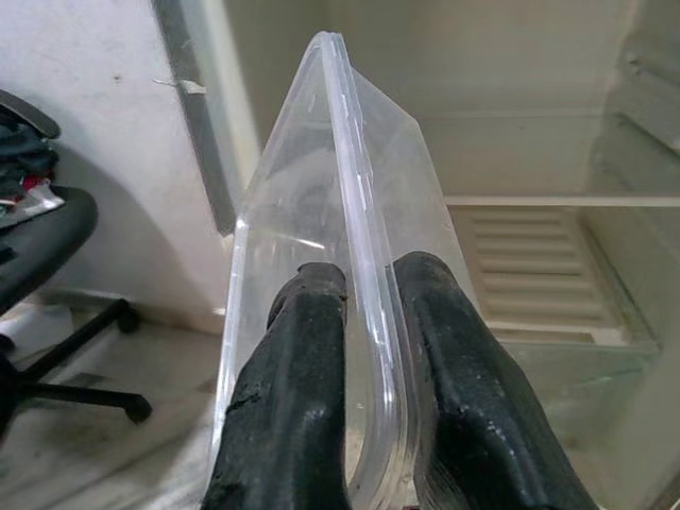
closer: pixel [234, 70] or pixel [64, 88] ... pixel [234, 70]
distance between pixel [605, 192] and pixel [65, 164] ... 1056 mm
pixel [173, 410] camera depth ... 980 mm
pixel [68, 81] distance from viewpoint ... 853 mm
farther target (pixel [605, 192], pixel [24, 465]) ... pixel [24, 465]
pixel [65, 164] distance from viewpoint ... 967 mm
pixel [64, 88]–pixel [24, 465] distance ... 783 mm
